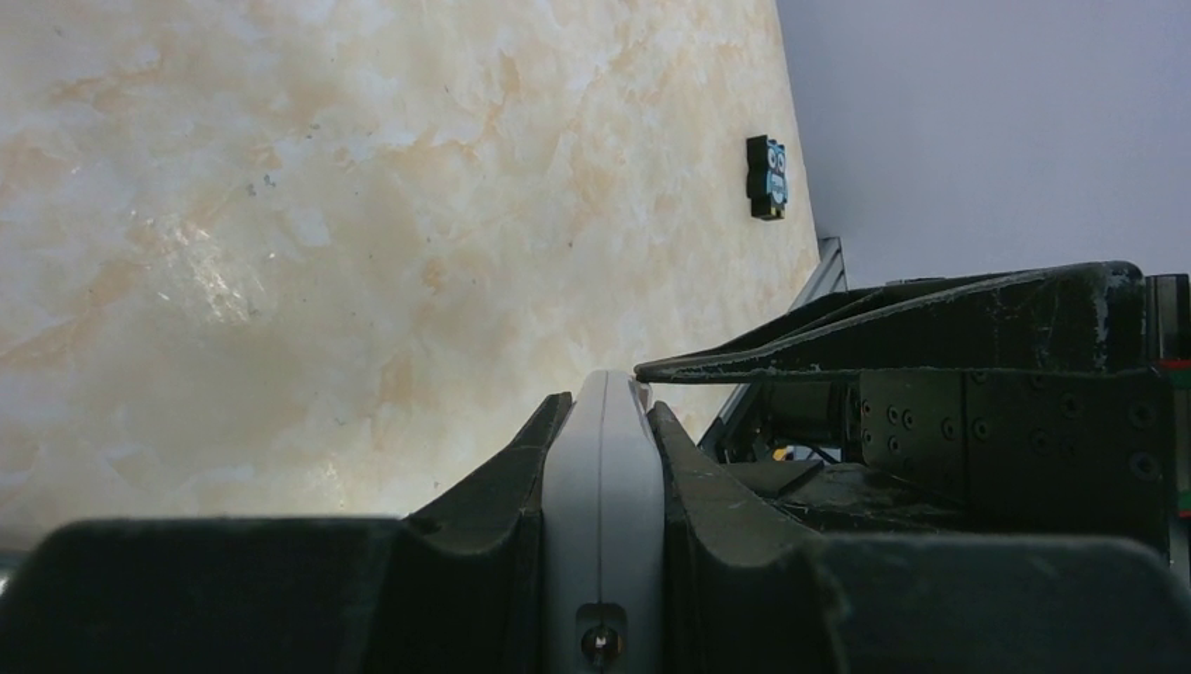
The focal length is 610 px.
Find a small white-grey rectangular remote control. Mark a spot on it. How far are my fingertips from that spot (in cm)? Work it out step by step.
Where the fingertips would meet: pixel (605, 416), depth ≈ 14.9 cm
Small white-grey rectangular remote control: pixel (603, 534), depth ≈ 7.8 cm
Ahead = object depth − fingertip depth = 7.8 − 14.9 = -7.1 cm
Right of the fingertips ≈ 0.0 cm
Down from the fingertips ≈ 0.6 cm
Distance = √(ahead² + right² + down²) = √((-7.1)² + 0.0² + 0.6²) = 7.1 cm
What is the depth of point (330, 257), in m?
0.22
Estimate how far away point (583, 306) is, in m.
0.34
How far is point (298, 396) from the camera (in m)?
0.21
